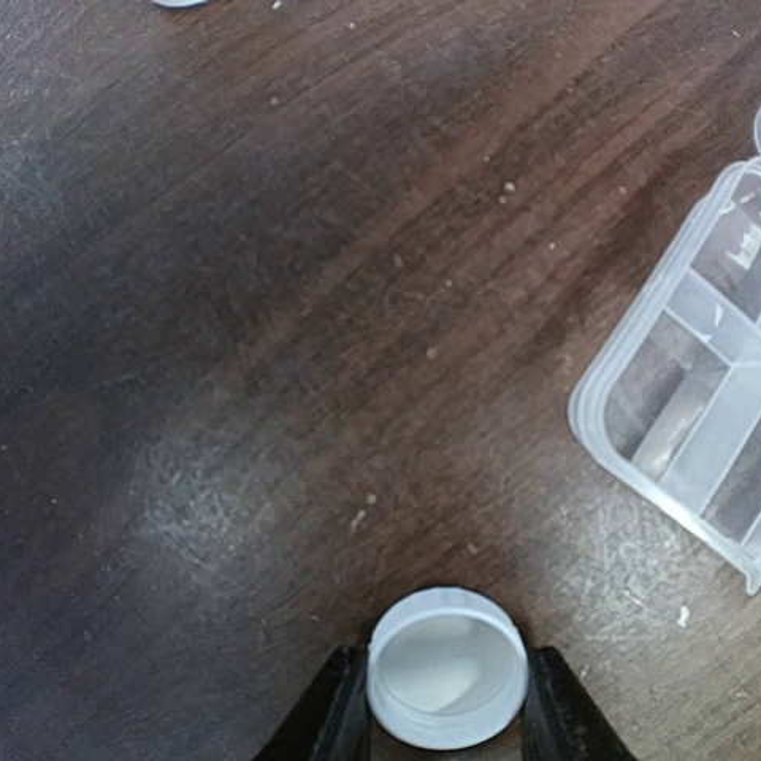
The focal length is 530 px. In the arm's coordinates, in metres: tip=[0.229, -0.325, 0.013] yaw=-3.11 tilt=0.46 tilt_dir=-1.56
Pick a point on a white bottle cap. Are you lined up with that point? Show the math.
White bottle cap: at (449, 661)
Where the gripper would land: (446, 672)
Offset right in the picture ~ 0.000 m
Offset up in the picture ~ 0.003 m
Picture right, in the arm's axes = (cos(yaw), sin(yaw)) = (cos(-3.11), sin(-3.11)) = (-1.000, -0.032)
Picture up, in the arm's axes = (-sin(yaw), cos(yaw)) = (0.032, -1.000)
Move = offset right * picture right + offset up * picture up = 0.000 * (-1.000, -0.032) + 0.003 * (0.032, -1.000) = (0.000, -0.003) m
New position = tip + move = (0.229, -0.325) + (0.000, -0.003) = (0.229, -0.328) m
Distance to move = sqrt(0.000**2 + (-0.003)**2) = 0.003 m
Lined up (within 0.02 m)? 0.003 < 0.02, so yes
